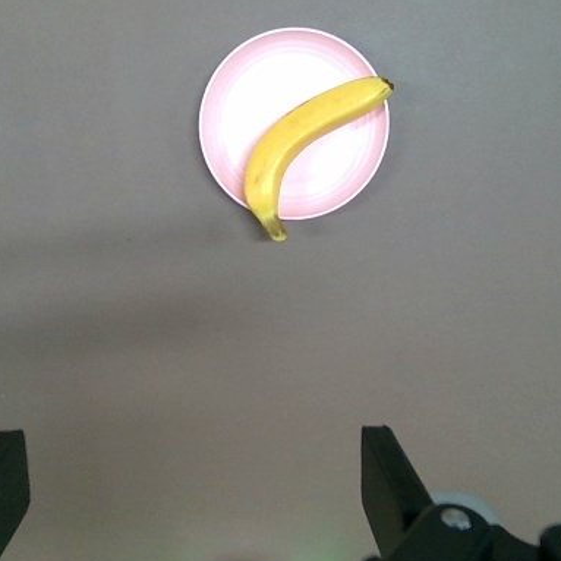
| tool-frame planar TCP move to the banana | 12 cm to the right; 14 cm up. |
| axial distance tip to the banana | 41 cm. |
